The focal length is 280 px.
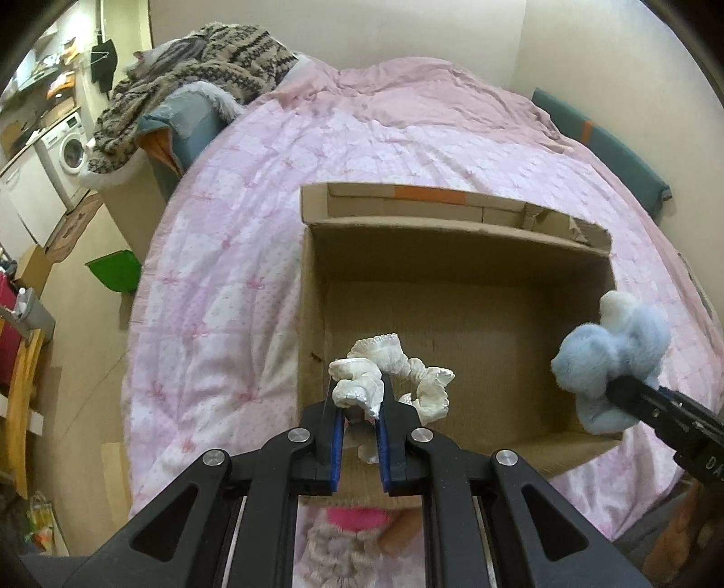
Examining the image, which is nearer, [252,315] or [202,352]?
[202,352]

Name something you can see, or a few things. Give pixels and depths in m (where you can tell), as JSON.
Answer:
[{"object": "open cardboard box", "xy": [453, 326], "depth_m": 0.269}, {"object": "bed", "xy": [226, 235], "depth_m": 0.330}, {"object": "white scrunchie", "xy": [394, 376]}]

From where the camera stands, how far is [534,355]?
26.3cm

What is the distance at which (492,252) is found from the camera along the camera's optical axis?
20.6 centimetres

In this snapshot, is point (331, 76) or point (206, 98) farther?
point (331, 76)

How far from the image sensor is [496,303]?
277mm

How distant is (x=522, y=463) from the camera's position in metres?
0.06

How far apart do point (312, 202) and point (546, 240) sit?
0.18 meters

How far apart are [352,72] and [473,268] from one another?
1.34 meters

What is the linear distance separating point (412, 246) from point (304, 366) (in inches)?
4.62

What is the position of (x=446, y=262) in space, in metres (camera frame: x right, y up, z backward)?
(0.075, 0.039, -0.229)

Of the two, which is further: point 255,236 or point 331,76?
point 331,76

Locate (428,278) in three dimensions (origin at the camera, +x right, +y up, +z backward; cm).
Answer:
(6.8, 2.9, -26.8)

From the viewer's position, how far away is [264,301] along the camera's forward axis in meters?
0.30

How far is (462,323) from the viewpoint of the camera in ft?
0.89

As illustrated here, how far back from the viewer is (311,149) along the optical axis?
0.49 metres

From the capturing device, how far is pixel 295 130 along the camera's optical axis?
0.55m

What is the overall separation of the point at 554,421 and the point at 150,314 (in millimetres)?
473
